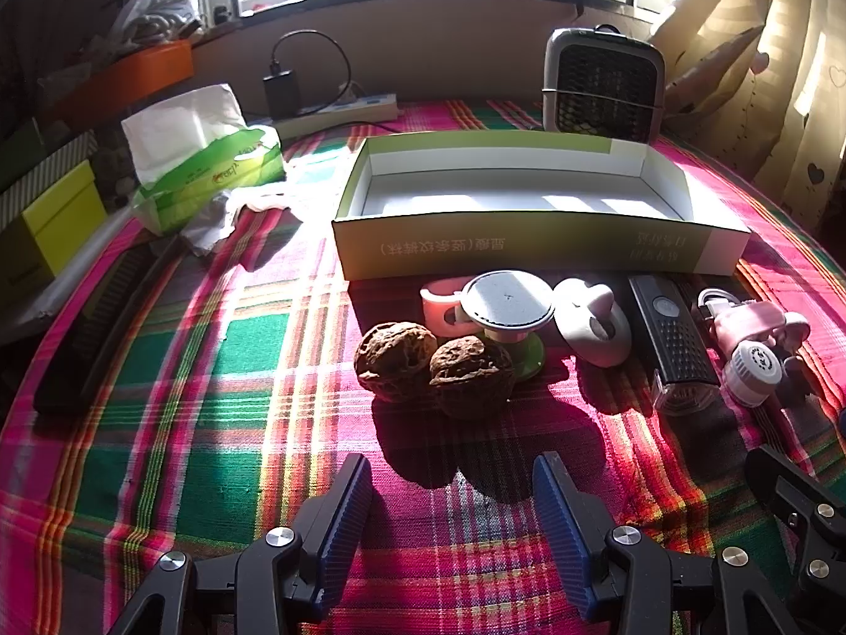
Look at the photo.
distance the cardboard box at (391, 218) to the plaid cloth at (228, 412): 11.0 cm.
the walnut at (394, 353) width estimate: 2.7 cm.
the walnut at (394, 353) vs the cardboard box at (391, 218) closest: The walnut.
